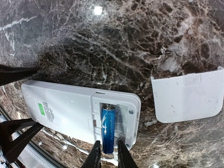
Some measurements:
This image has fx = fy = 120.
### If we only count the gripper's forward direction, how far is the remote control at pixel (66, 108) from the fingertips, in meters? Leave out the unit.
0.018

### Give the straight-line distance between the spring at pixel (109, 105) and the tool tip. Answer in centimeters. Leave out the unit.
3.6

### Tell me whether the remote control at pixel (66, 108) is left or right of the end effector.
left

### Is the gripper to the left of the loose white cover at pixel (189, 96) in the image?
Yes

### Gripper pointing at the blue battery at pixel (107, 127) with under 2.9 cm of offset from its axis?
Yes

